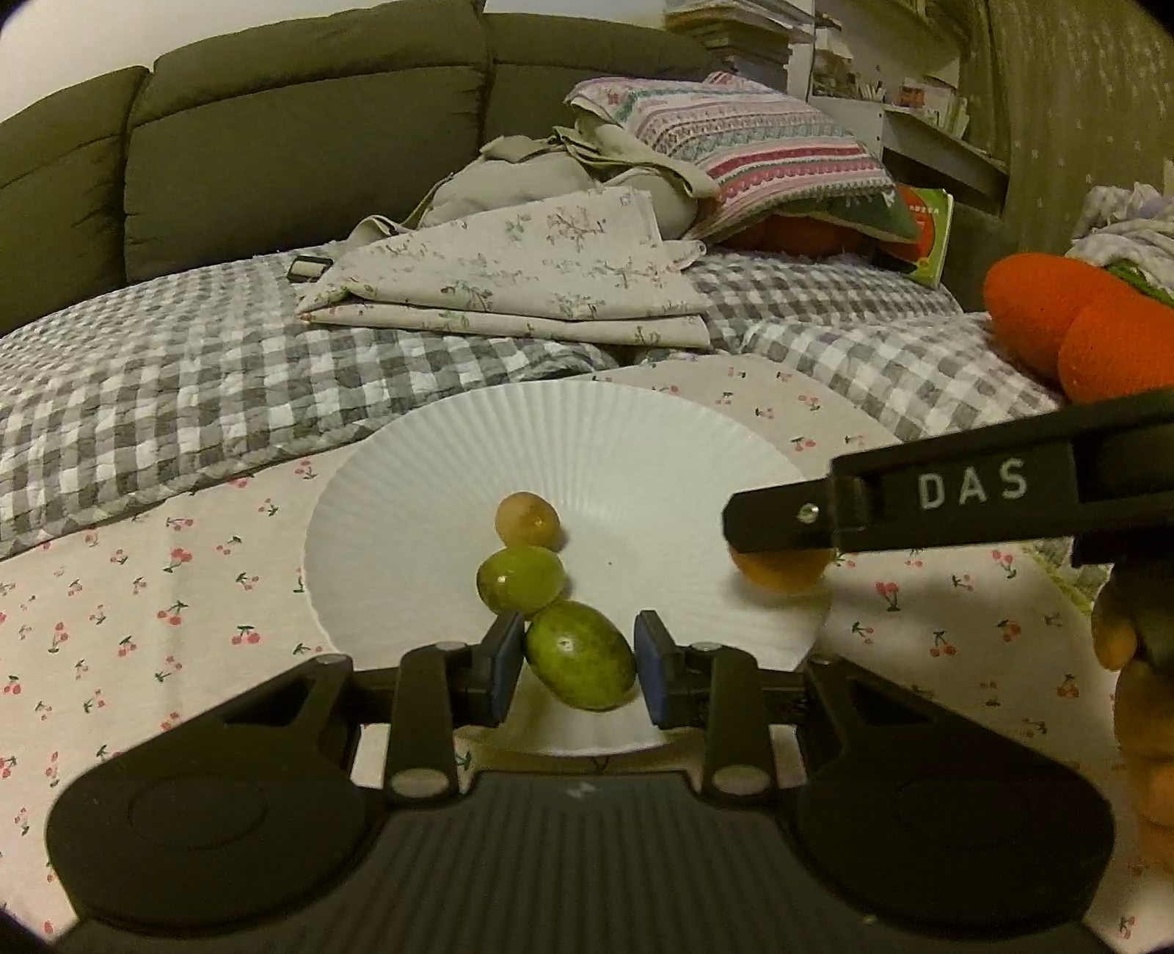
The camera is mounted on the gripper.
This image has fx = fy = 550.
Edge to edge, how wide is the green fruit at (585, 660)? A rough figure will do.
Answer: Roughly 3 centimetres.
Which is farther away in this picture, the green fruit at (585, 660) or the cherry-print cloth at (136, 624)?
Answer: The cherry-print cloth.
